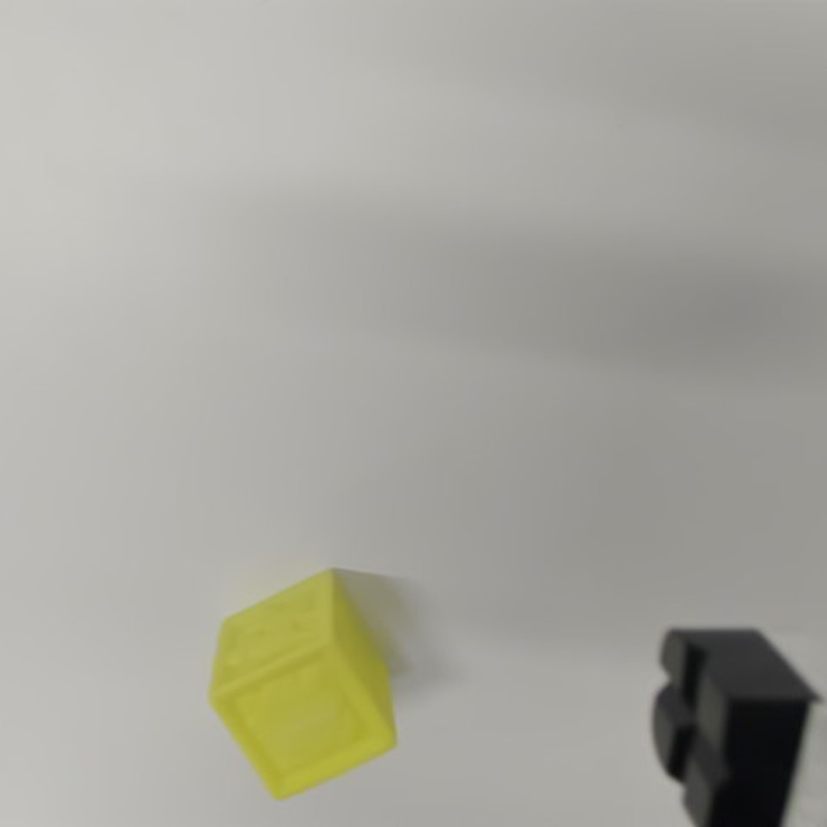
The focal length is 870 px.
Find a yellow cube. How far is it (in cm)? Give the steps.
Location: (300, 684)
Endpoints: (259, 605), (343, 773)
Size in the image = √((343 - 259)² + (773 - 605)²) = 188 px
Real size ≈ 7.4 cm
Depth = focal length × real size / size in the image = 870 × 7.4 / 188 = 34.2 cm
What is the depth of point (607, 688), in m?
0.392
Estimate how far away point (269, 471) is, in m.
0.358
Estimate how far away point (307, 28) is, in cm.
30.8
